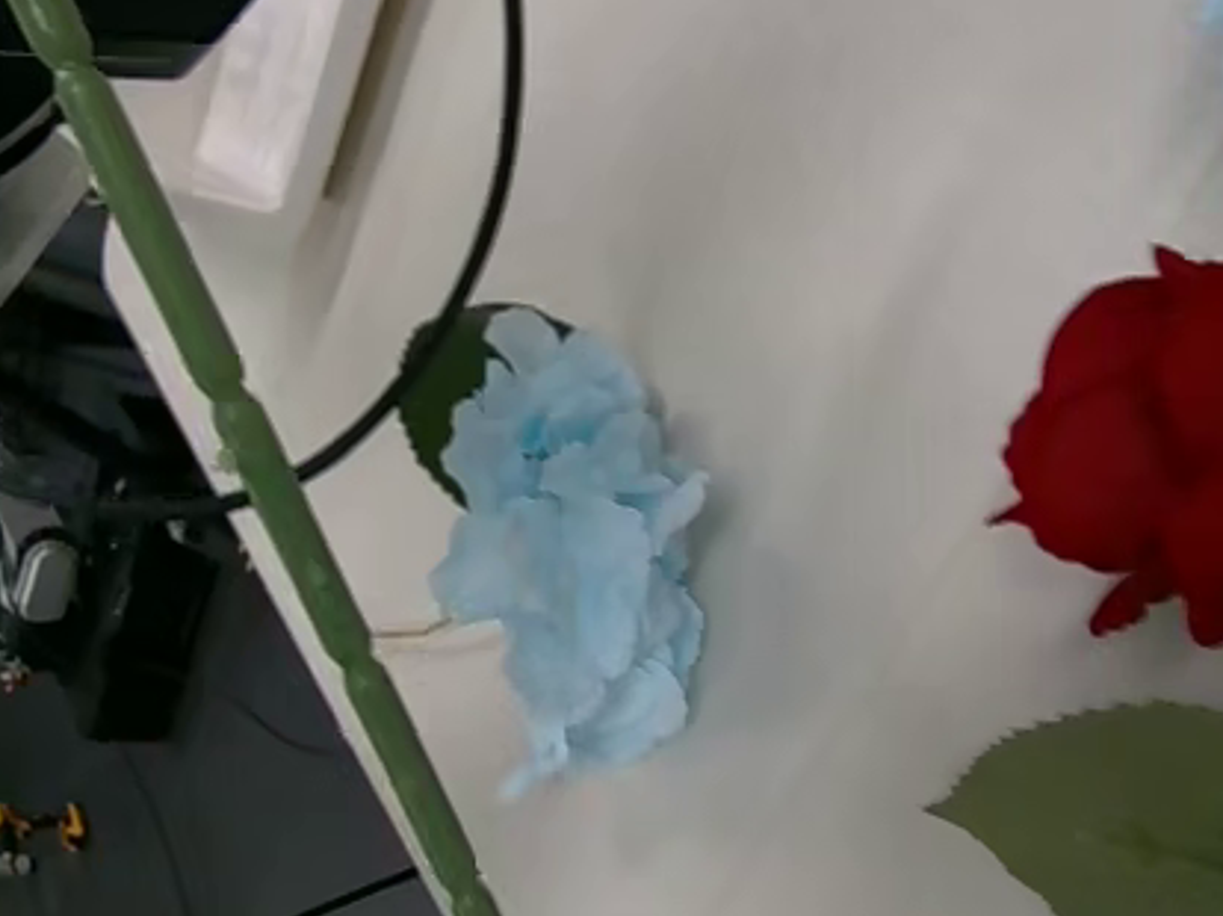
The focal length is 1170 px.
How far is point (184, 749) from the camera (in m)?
2.572
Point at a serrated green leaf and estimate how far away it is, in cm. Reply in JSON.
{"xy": [1209, 864], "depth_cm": 24.0}
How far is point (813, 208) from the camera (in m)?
0.395
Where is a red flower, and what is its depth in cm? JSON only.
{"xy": [1186, 429], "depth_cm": 22.2}
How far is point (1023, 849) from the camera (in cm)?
28.8
